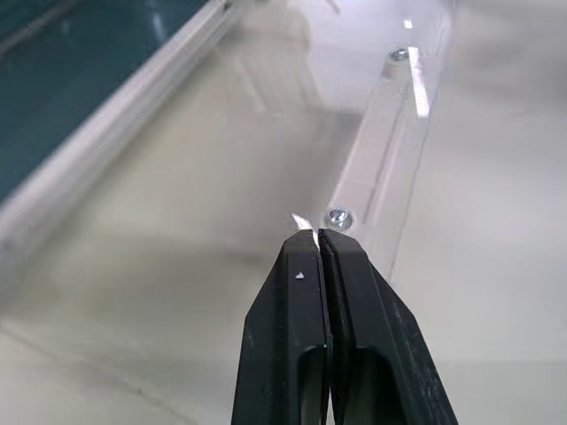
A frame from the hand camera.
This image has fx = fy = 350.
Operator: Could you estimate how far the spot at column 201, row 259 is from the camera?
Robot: 160 mm
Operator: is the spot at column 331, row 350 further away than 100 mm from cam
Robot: no
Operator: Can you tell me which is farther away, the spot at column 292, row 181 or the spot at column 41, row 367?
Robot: the spot at column 292, row 181
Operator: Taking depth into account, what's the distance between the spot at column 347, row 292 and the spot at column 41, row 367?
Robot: 135 mm
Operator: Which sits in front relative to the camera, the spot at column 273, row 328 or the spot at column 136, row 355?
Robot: the spot at column 273, row 328
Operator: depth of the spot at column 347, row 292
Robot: 67 mm
